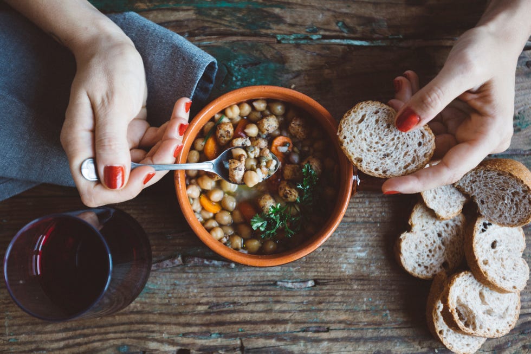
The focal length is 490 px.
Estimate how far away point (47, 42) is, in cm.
42.5
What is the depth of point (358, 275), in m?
0.449
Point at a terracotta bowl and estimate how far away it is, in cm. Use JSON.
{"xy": [329, 131], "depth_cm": 42.0}
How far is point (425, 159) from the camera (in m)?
0.407
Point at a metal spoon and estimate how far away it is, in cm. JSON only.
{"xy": [205, 166], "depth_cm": 40.5}
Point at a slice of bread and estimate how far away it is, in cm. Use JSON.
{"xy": [383, 142], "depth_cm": 41.0}
